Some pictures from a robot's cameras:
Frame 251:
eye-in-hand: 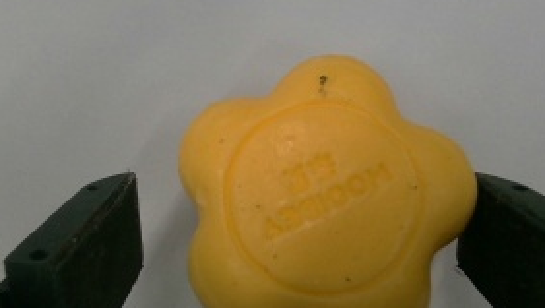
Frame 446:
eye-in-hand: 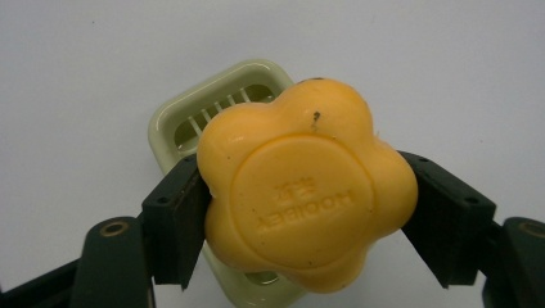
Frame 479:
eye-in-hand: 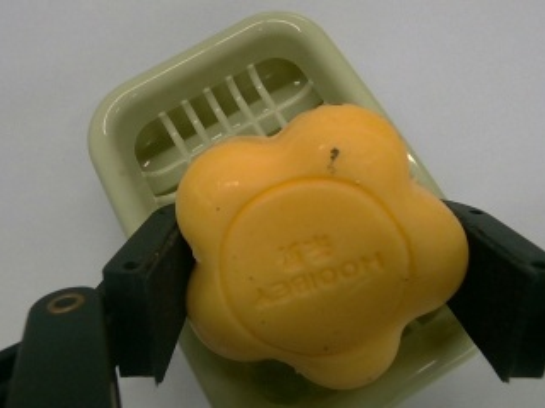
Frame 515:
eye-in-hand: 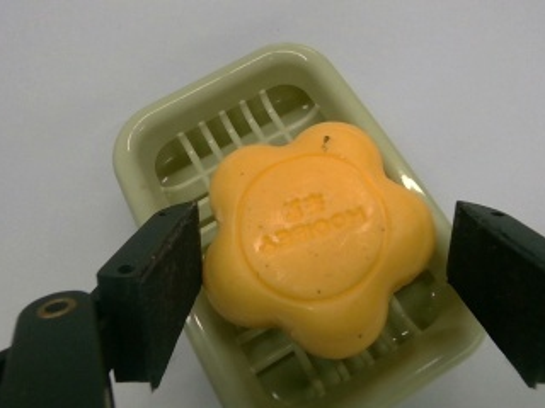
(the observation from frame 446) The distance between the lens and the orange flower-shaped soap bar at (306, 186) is 2.7 inches.
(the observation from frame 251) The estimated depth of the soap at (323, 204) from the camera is 3.3 inches.
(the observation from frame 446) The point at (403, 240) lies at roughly 6.2 inches from the camera.
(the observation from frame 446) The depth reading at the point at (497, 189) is 6.5 inches.
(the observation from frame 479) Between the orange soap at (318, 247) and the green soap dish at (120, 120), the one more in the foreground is the orange soap.
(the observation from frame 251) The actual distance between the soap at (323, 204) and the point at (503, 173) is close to 2.5 inches.
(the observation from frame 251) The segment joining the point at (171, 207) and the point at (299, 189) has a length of 1.9 inches.
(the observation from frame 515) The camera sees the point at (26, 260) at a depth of 6.0 inches.
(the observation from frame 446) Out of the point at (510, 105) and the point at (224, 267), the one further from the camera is the point at (510, 105).
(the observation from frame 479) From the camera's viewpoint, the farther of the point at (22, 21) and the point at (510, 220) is the point at (22, 21).
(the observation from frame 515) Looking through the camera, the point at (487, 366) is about 5.0 inches away.
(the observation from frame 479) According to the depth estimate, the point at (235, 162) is 2.8 inches from the camera.
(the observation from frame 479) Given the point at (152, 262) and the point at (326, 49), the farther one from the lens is the point at (326, 49).
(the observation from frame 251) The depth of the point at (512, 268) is 3.1 inches.
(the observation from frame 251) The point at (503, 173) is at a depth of 4.6 inches.
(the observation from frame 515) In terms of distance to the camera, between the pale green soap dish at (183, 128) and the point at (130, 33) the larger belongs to the point at (130, 33).
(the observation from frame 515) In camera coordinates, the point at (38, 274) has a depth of 5.9 inches.
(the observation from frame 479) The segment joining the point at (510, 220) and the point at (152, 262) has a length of 5.0 inches.
